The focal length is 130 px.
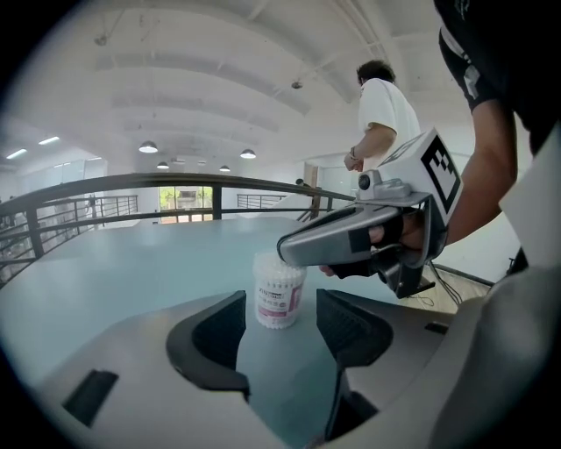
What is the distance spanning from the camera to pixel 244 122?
12.310ft

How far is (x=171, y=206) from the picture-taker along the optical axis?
5.341 meters

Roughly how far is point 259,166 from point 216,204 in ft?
17.290

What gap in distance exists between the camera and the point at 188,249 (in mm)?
344

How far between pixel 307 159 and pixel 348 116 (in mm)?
1750

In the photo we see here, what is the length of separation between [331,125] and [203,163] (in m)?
5.425

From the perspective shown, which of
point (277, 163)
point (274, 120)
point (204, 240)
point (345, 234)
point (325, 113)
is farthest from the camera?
point (277, 163)

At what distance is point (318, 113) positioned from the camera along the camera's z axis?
3.124 m

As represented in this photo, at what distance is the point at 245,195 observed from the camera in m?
6.120

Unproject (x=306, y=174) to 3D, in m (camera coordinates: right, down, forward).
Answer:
(1.016, -1.946, 4.803)

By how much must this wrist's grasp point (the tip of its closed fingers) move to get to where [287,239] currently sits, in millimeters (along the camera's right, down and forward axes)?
(-1, -40, 8)

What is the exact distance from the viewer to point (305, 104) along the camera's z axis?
3033 mm

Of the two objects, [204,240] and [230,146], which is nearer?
[204,240]

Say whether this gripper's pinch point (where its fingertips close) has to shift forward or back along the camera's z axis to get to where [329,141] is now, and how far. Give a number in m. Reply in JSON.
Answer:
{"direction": "forward", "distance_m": 3.124}

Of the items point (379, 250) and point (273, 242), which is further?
point (273, 242)

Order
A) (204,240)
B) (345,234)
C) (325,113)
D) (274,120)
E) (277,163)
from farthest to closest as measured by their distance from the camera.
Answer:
1. (277,163)
2. (274,120)
3. (325,113)
4. (204,240)
5. (345,234)

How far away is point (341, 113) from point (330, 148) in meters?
1.013

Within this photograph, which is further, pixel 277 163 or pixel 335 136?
pixel 277 163

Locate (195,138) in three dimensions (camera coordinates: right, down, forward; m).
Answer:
(-3.224, -3.321, 4.064)

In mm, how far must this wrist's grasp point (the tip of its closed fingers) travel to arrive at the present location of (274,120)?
5121

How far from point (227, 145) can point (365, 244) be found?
6275 mm

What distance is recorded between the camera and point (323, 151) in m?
3.434

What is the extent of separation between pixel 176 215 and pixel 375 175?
0.934 m

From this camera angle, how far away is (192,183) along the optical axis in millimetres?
712

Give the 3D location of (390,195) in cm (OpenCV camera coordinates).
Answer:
(9.6, -2.5, 9.4)

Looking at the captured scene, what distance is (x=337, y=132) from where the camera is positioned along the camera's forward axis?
298.7 cm

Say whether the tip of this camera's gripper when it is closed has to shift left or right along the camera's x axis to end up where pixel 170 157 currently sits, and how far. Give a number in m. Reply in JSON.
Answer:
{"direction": "left", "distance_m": 4.707}
